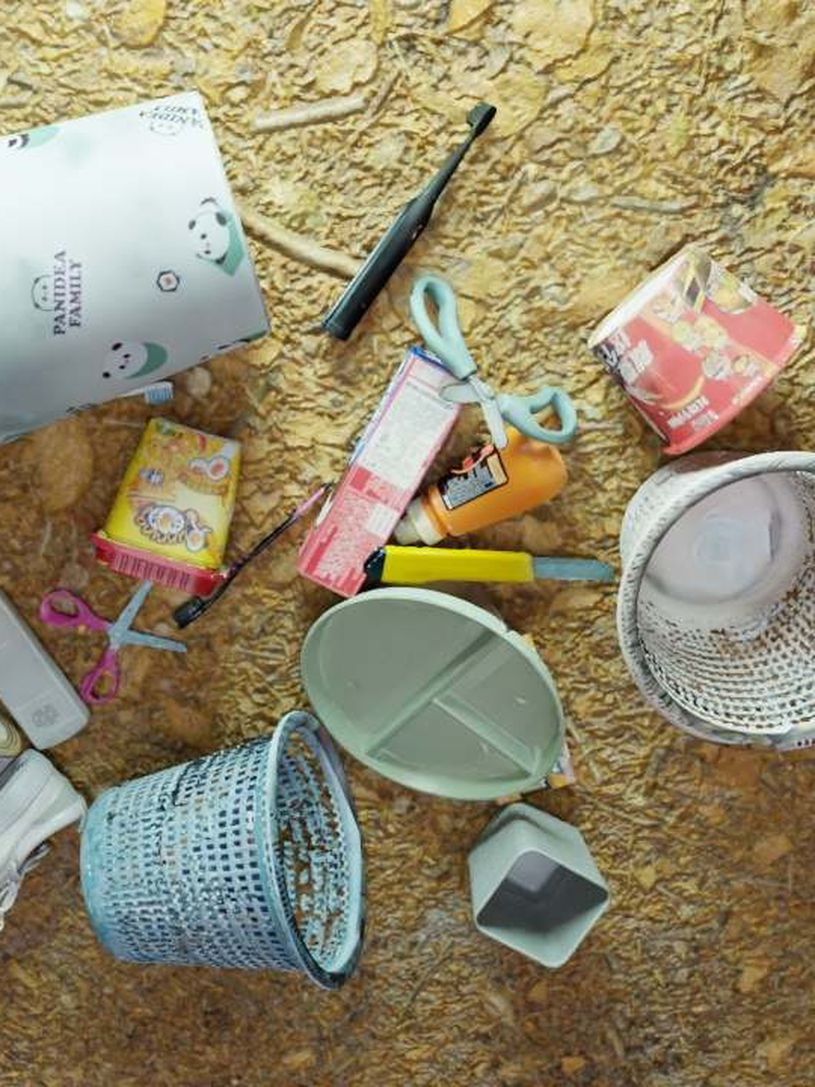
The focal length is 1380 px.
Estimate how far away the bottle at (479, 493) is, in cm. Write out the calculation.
Opposite edges: (406, 545), (546, 444)
Real size across the view ≈ 14.2 cm
Size in the image = √((546 - 406)² + (545 - 444)²) = 173 px
Distance from the camera = focal length × real size / size in the image = 1380 × 14.2 / 173 = 113.3 cm
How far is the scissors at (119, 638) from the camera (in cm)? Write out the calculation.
Opposite edges: (54, 590), (110, 699)
Real size across the view ≈ 10.8 cm
Size in the image = √((110 - 54)² + (699 - 590)²) = 123 px
Distance from the camera = focal length × real size / size in the image = 1380 × 10.8 / 123 = 121.2 cm
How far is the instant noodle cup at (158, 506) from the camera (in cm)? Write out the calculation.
Opposite edges: (198, 429), (151, 581)
Real size across the view ≈ 12.9 cm
Size in the image = √((198 - 151)² + (581 - 429)²) = 159 px
Distance from the camera = focal length × real size / size in the image = 1380 × 12.9 / 159 = 112.0 cm
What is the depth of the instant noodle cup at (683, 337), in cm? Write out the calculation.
Opposite edges: (663, 451), (797, 326)
Real size across the view ≈ 14.0 cm
Size in the image = √((797 - 663)² + (451 - 326)²) = 183 px
Distance from the camera = focal length × real size / size in the image = 1380 × 14.0 / 183 = 105.6 cm
